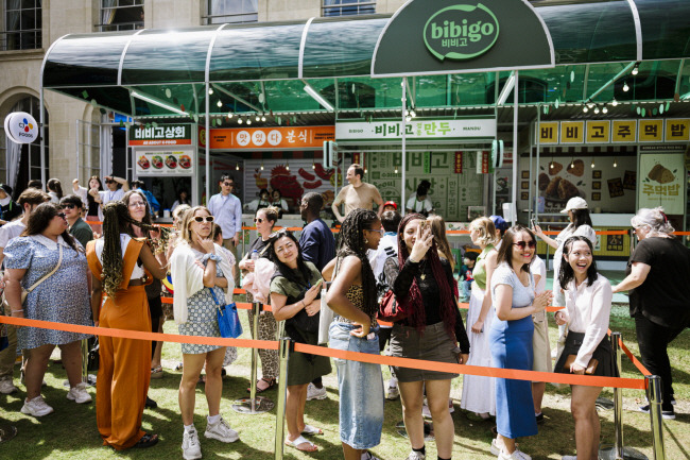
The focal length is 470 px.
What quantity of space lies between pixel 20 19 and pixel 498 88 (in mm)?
16666

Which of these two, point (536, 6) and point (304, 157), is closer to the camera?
point (536, 6)

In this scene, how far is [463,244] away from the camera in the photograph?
1020 centimetres

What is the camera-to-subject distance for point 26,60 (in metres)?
15.9

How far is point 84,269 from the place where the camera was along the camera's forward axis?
13.6 ft

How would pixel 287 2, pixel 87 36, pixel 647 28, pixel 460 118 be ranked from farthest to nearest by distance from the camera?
pixel 287 2 > pixel 460 118 > pixel 87 36 > pixel 647 28

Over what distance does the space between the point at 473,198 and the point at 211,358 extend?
12.1 metres

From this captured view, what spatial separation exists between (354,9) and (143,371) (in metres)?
13.2

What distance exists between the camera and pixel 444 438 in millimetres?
2957

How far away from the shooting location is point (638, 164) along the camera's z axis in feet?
38.8

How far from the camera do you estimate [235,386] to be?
15.9ft

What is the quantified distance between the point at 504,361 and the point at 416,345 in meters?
0.67

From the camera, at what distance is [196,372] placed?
3352 millimetres

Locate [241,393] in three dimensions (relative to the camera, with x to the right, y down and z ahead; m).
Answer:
(-1.03, 1.63, 4.65)

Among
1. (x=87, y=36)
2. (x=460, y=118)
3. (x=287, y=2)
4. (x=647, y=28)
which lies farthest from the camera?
(x=287, y=2)

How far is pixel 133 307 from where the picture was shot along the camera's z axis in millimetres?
3490

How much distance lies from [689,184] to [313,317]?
40.6 ft

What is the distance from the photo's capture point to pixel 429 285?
2984 millimetres

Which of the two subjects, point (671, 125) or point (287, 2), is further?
point (287, 2)

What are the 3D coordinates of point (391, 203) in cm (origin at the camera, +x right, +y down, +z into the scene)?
(53, -30, 532)

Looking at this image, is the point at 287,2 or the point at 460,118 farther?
the point at 287,2

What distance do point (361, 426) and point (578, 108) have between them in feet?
36.0

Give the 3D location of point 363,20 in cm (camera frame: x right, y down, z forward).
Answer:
(30, -342, 761)
